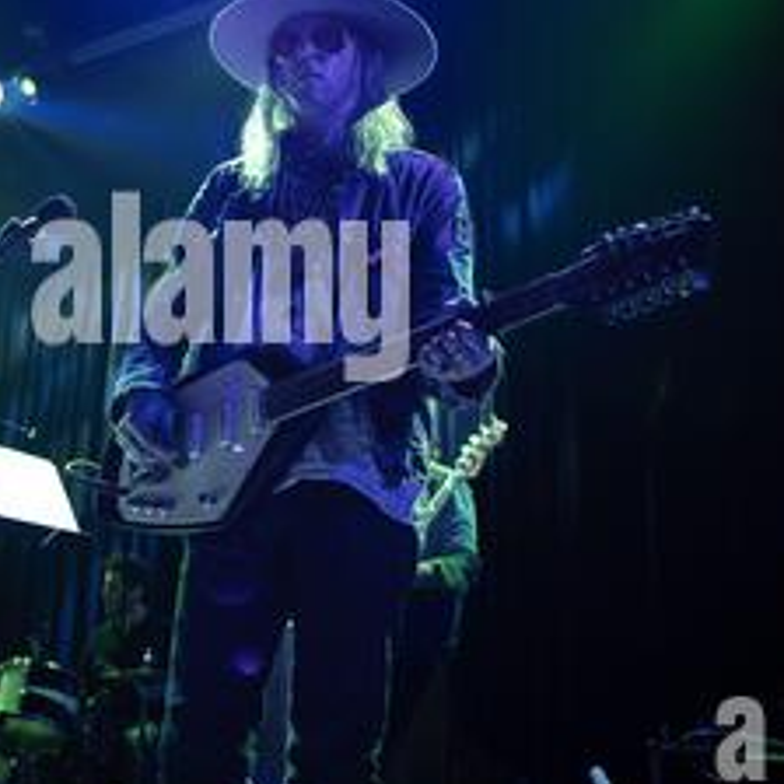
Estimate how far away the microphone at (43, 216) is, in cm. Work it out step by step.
Edge pixels: (17, 224), (74, 200)
Actual span across the line of sight ~ 21.4 cm
Span in the image = sqrt((74 - 17)**2 + (224 - 200)**2) = 62 px
Focal length ~ 1180 px
Depth = focal length * actual span / span in the image = 1180 * 21.4 / 62 = 407.3 cm
